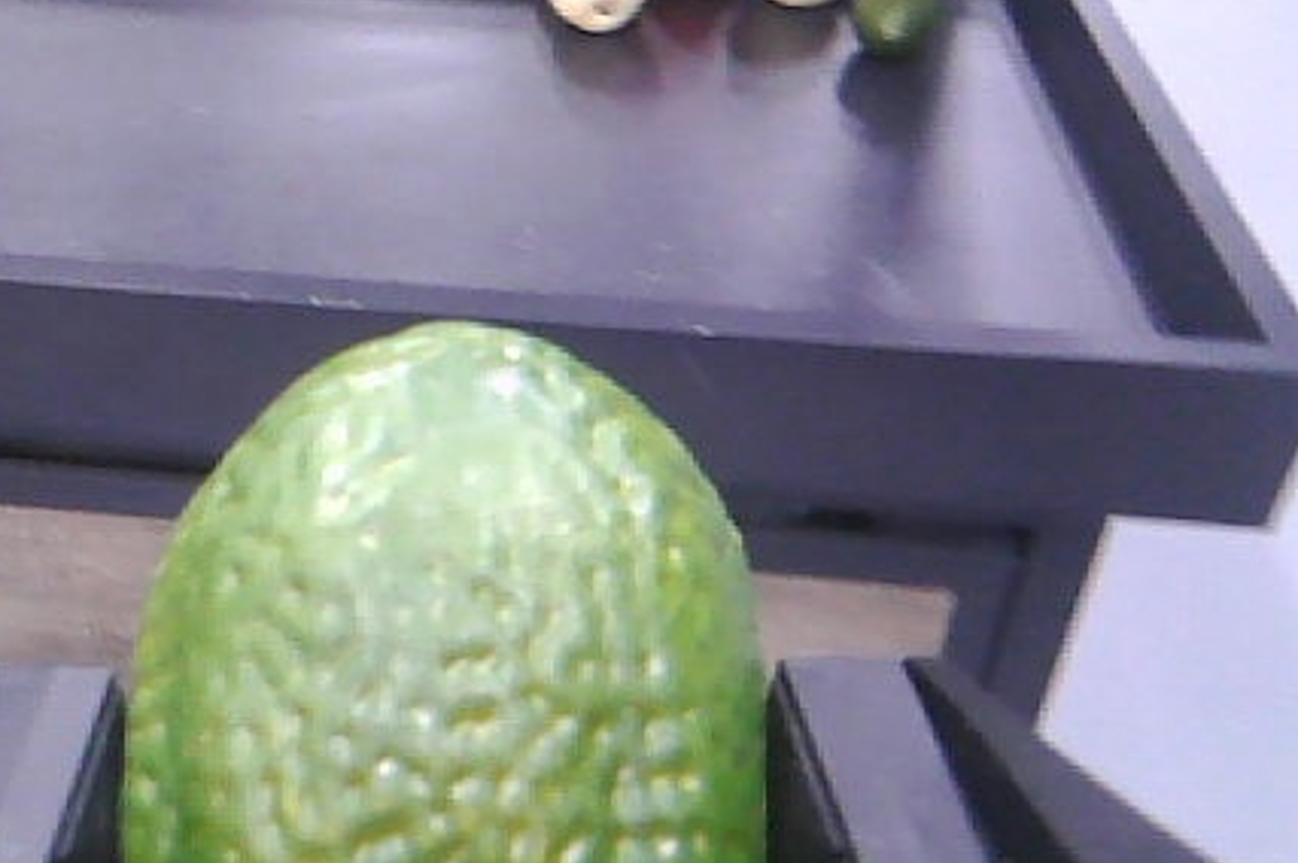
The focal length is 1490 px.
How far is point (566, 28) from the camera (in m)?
1.24
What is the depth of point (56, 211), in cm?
98.6
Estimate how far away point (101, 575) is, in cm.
101.7
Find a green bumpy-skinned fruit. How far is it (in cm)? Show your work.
Position in the image: (442, 773)
Edges: (129, 733), (761, 733)
Size in pixels = 761 − 129 = 632 px
Actual size ≈ 4.6 cm
Depth = focal length × actual size ÷ size in pixels = 1490 × 4.6 ÷ 632 = 10.8 cm
